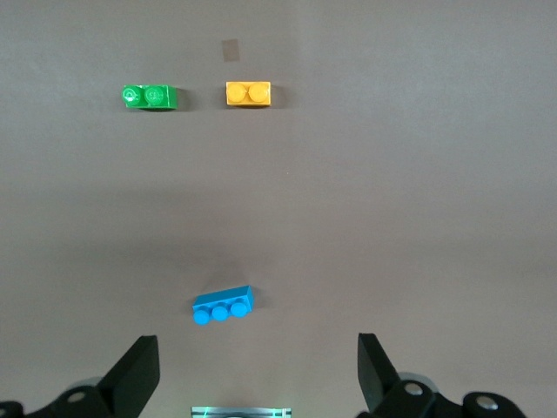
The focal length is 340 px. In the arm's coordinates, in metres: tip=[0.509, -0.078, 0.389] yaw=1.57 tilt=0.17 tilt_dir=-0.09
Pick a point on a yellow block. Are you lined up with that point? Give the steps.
Yellow block: pixel (247, 92)
Where the gripper would land: (278, 188)
Error right in the picture ≈ -0.040 m
Error up in the picture ≈ 0.146 m
Picture right, in the arm's axes = (cos(yaw), sin(yaw)) = (cos(1.57), sin(1.57)) = (0.001, 1.000)
Picture up, in the arm's axes = (-sin(yaw), cos(yaw)) = (-1.000, 0.001)
Move = error right · picture right + error up · picture up = -0.040 · (0.001, 1.000) + 0.146 · (-1.000, 0.001) = (-0.146, -0.040) m
Target = tip + move = (0.509, -0.078) + (-0.146, -0.040) = (0.363, -0.118) m
Length of the move = √((-0.146)² + (-0.040)²) = 0.151 m
Lined up (within 0.02 m)? 0.151 ≥ 0.02, so no
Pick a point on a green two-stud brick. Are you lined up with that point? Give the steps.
Green two-stud brick: pixel (150, 96)
Where the gripper would land: (278, 188)
Error right in the picture ≈ -0.175 m
Error up in the picture ≈ 0.143 m
Picture right, in the arm's axes = (cos(yaw), sin(yaw)) = (cos(1.57), sin(1.57)) = (0.001, 1.000)
Picture up, in the arm's axes = (-sin(yaw), cos(yaw)) = (-1.000, 0.001)
Move = error right · picture right + error up · picture up = -0.175 · (0.001, 1.000) + 0.143 · (-1.000, 0.001) = (-0.143, -0.175) m
Target = tip + move = (0.509, -0.078) + (-0.143, -0.175) = (0.366, -0.253) m
Length of the move = √((-0.143)² + (-0.175)²) = 0.226 m
Lined up (within 0.02 m)? 0.226 ≥ 0.02, so no
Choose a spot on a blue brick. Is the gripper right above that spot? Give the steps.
Blue brick: pixel (223, 305)
Where the gripper would land: (278, 188)
Error right in the picture ≈ -0.096 m
Error up in the picture ≈ -0.191 m
Picture right, in the arm's axes = (cos(yaw), sin(yaw)) = (cos(1.57), sin(1.57)) = (0.001, 1.000)
Picture up, in the arm's axes = (-sin(yaw), cos(yaw)) = (-1.000, 0.001)
Move = error right · picture right + error up · picture up = -0.096 · (0.001, 1.000) + (-0.191) · (-1.000, 0.001) = (0.191, -0.096) m
Target = tip + move = (0.509, -0.078) + (0.191, -0.096) = (0.700, -0.174) m
Length of the move = √(0.191² + (-0.096)²) = 0.214 m
Lined up (within 0.02 m)? 0.214 ≥ 0.02, so no
